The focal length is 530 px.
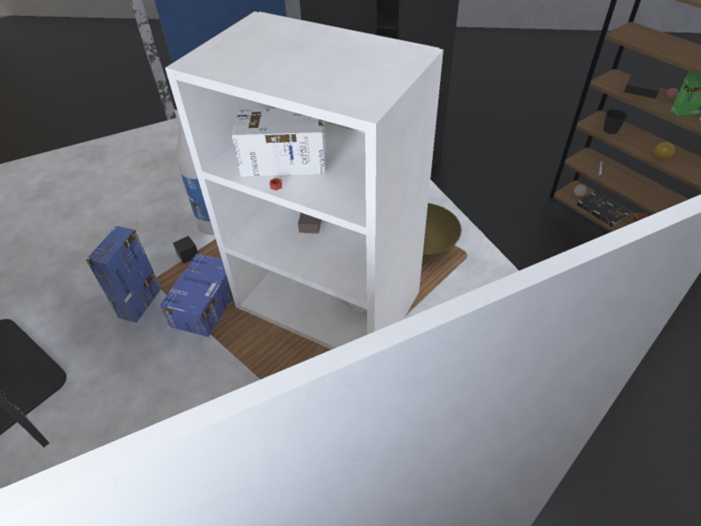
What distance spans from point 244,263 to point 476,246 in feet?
1.54

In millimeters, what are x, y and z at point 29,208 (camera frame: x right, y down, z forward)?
(-734, -125, 1214)

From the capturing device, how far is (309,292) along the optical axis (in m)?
1.00

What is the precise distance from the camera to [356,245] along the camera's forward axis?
0.86m

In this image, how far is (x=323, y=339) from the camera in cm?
92.4

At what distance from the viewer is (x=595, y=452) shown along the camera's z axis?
1716 mm

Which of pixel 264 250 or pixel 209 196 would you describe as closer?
pixel 209 196

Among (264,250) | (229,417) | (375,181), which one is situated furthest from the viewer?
(264,250)

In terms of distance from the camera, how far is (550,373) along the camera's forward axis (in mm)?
686

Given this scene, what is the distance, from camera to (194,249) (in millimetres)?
1071

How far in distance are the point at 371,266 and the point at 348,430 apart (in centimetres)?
25.0

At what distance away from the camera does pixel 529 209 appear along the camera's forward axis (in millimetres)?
2536

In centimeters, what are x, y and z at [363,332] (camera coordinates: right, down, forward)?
(2.2, 12.2, 93.2)

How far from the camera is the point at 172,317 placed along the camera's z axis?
0.94 metres

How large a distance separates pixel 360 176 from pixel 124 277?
1.520 ft

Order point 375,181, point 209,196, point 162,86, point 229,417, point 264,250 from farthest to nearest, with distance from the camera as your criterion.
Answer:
1. point 162,86
2. point 264,250
3. point 209,196
4. point 375,181
5. point 229,417

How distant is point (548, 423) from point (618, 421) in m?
1.15

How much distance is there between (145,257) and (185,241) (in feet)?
0.39

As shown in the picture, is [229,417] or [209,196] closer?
[229,417]

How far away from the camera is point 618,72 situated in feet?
7.24

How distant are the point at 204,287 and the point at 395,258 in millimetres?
366

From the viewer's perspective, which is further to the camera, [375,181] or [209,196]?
[209,196]

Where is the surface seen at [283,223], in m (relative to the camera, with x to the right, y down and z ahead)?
(-0.114, -0.067, 0.906)
